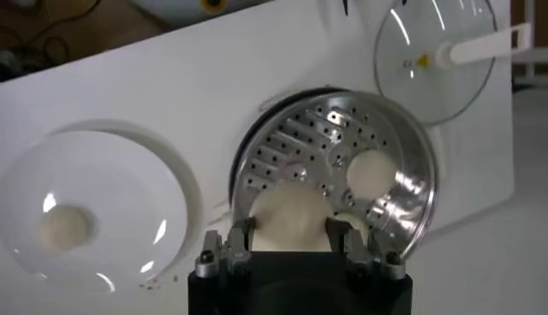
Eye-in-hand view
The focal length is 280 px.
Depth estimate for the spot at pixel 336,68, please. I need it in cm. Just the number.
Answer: 54.7
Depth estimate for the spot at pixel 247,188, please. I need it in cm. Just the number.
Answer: 41.9
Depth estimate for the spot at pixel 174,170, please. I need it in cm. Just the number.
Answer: 53.3
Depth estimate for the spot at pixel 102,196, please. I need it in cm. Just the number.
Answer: 51.3
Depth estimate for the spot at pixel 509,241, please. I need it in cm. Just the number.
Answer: 63.4
